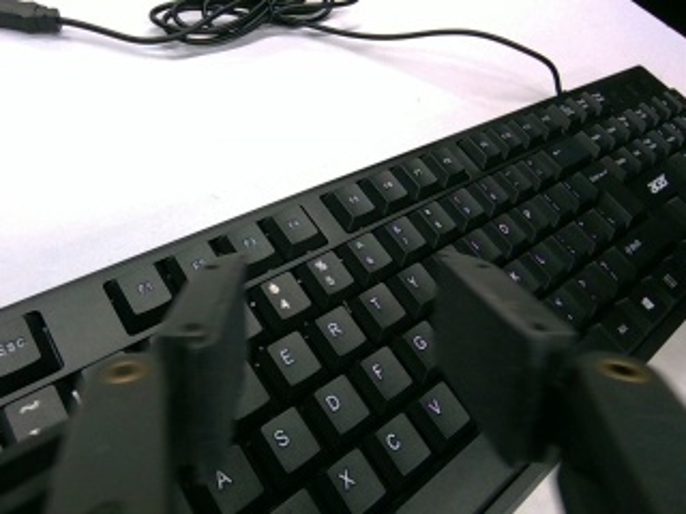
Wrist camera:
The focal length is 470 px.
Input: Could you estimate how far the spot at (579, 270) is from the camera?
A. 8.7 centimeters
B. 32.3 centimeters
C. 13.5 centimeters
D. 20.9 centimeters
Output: D
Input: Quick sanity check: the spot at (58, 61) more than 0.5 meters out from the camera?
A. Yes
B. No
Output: B
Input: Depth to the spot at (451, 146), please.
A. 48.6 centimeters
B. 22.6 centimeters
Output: B
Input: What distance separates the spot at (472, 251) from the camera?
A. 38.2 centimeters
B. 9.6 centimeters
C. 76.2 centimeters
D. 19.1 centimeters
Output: D
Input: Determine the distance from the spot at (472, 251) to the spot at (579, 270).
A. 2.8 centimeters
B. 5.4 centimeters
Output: B
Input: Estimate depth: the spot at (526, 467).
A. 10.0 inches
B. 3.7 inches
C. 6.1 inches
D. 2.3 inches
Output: C
